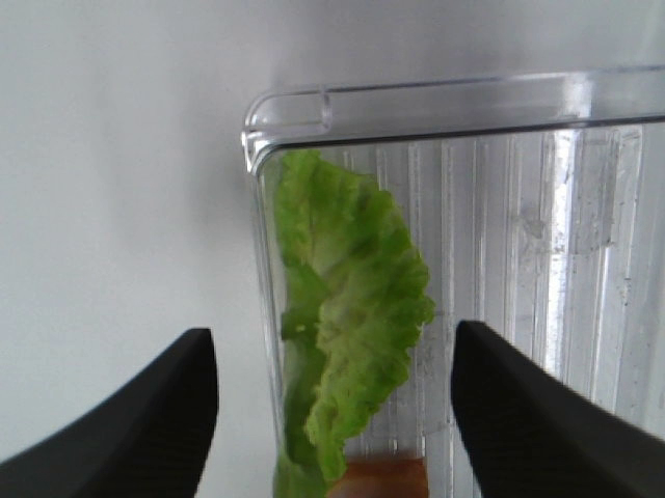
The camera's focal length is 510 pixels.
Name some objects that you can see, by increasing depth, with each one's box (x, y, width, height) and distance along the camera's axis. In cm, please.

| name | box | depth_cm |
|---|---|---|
| green lettuce leaf | [274, 150, 159, 348] | 18.0 |
| clear plastic bin | [242, 66, 423, 432] | 18.0 |

